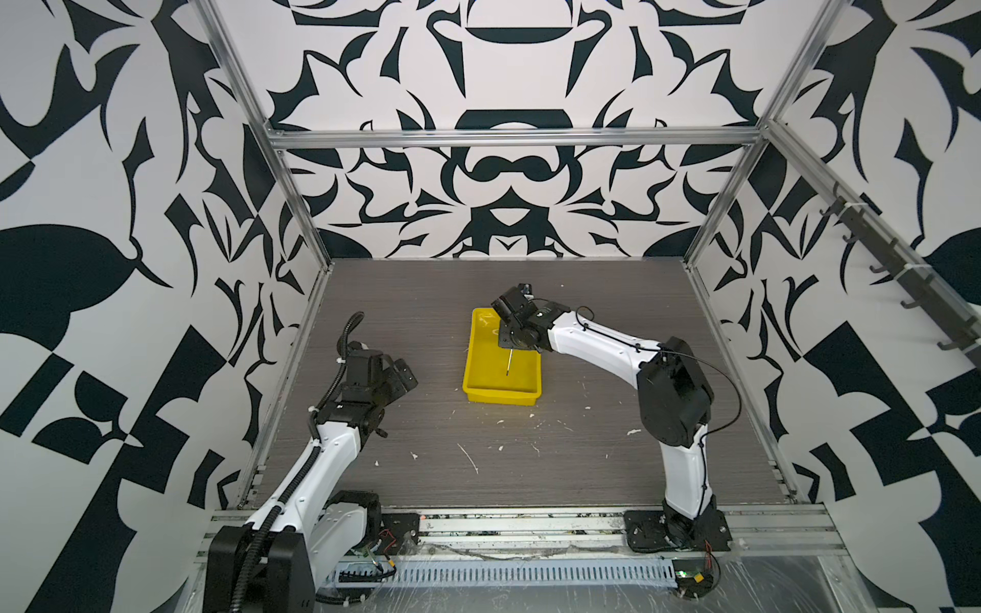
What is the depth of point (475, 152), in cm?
101.7
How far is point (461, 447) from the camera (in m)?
0.864
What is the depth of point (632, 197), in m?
1.122
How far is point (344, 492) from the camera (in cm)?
68.7
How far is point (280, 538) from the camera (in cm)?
41.4
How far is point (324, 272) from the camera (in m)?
1.266
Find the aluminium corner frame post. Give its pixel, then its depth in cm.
(298, 205), 109.4 cm
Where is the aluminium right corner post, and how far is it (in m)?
(745, 164), 0.996 m
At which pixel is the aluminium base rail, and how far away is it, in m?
(769, 530), 0.766 m
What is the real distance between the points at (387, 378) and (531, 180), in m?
0.653
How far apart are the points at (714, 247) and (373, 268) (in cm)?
106.7
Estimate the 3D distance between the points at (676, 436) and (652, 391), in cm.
7.6
